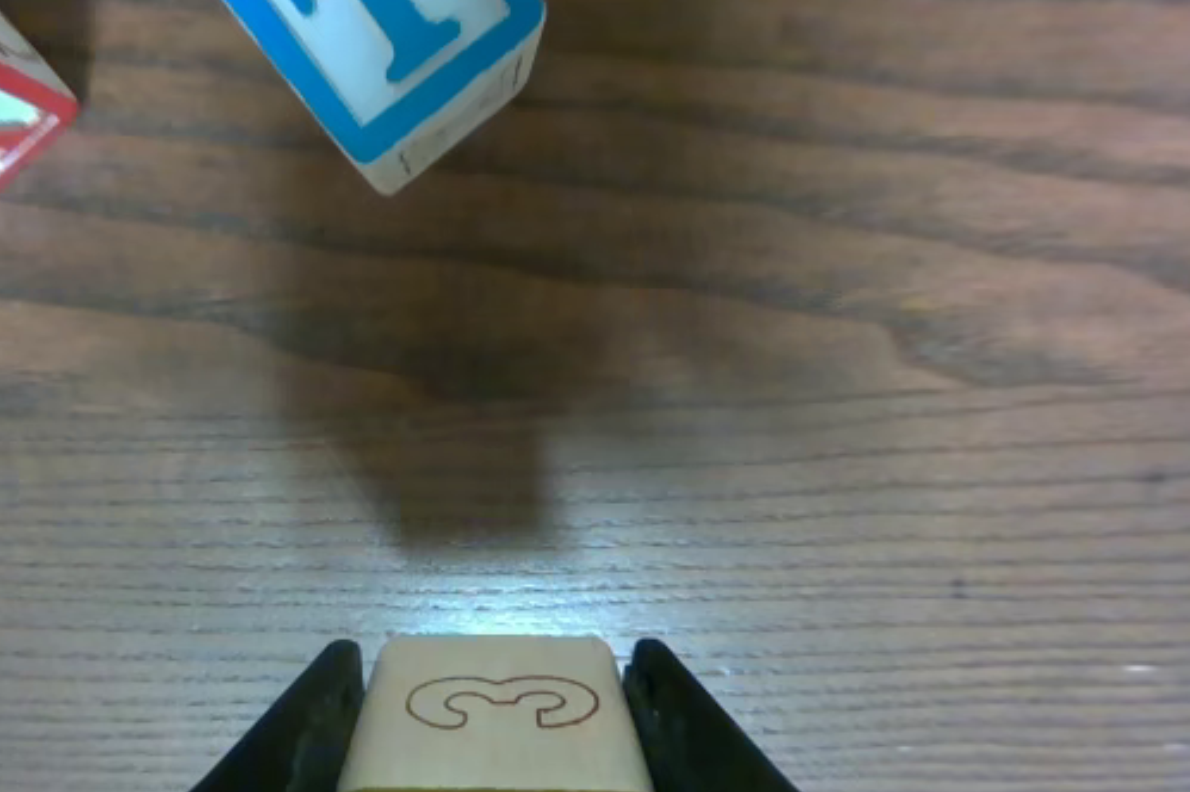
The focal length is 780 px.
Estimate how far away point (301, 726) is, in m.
0.071
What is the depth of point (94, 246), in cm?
12.4
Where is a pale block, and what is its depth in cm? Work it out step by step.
Pixel: (494, 747)
Edges: (354, 739), (635, 739)
Apparent span = 635 - 354 = 281 px
True span ≈ 2.7 cm
Depth = focal length · true span / apparent span = 780 · 2.7 / 281 = 7.5 cm
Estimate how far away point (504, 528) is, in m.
0.133
